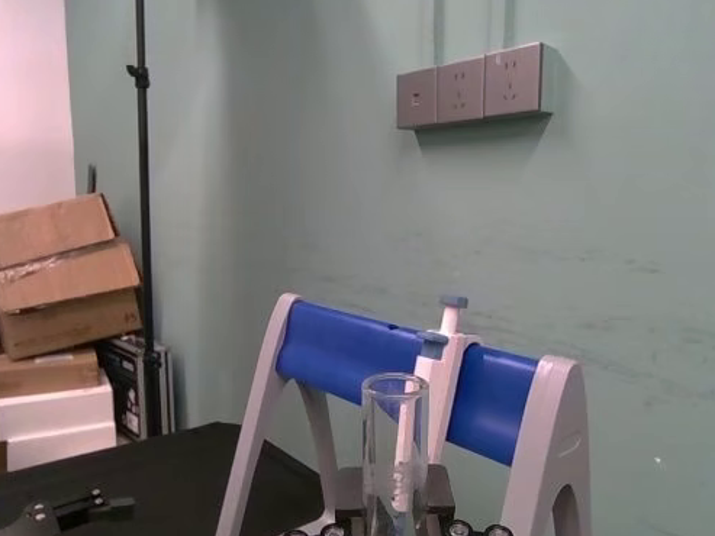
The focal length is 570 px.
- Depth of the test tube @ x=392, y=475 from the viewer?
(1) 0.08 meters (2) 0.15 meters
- (2) 0.15 meters
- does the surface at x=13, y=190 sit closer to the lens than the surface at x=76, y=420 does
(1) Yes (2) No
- (2) No
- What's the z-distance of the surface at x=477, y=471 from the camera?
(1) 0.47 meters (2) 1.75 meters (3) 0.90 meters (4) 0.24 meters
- (3) 0.90 meters
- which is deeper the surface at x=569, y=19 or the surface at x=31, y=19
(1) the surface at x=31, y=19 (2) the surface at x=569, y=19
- (1) the surface at x=31, y=19
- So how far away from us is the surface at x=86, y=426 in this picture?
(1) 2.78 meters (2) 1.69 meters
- (2) 1.69 meters
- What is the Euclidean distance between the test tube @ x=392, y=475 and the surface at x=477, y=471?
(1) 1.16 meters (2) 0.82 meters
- (2) 0.82 meters
